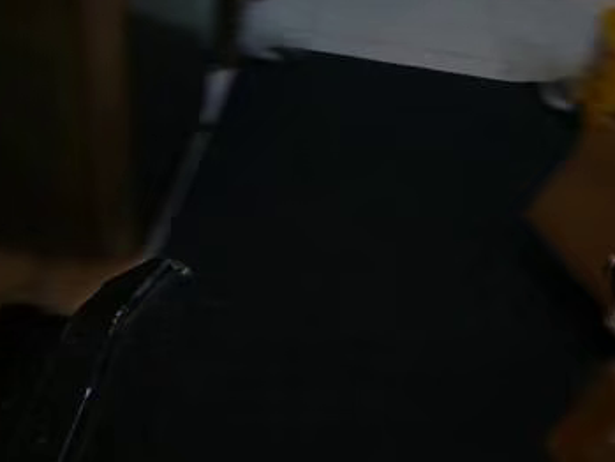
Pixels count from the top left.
- spatial distance the point at (164, 335) to the point at (78, 171) (inches): 39.0
- the point at (69, 441) camera distance (inches): 2.9
- farther from viewpoint the point at (88, 64) vs the point at (164, 335): point at (88, 64)
- depth at the point at (78, 171) (inches): 40.8
- range to the point at (129, 357) (inches): 3.5
